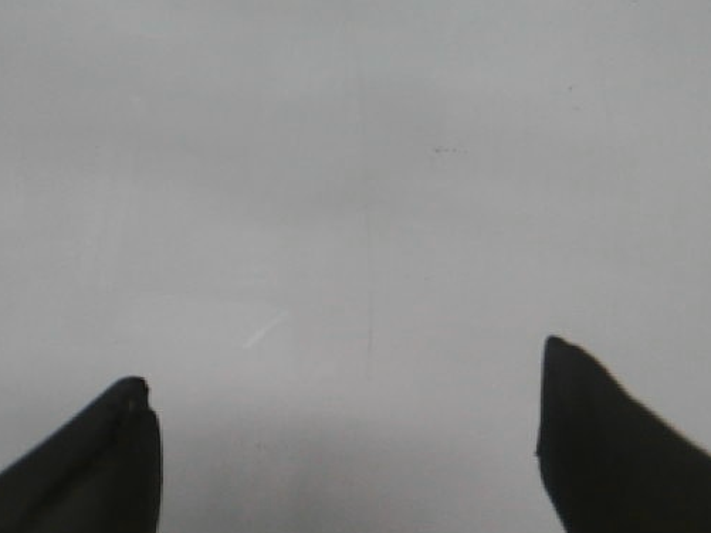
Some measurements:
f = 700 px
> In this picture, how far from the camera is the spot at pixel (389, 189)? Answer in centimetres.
29.3 centimetres.
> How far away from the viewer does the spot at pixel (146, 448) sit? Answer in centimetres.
10.8 centimetres.
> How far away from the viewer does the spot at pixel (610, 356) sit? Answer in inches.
12.8 inches.
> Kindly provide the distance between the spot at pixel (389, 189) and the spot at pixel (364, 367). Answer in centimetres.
9.2 centimetres.
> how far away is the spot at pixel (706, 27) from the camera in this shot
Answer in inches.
10.1 inches.
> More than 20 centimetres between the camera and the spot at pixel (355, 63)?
Yes.
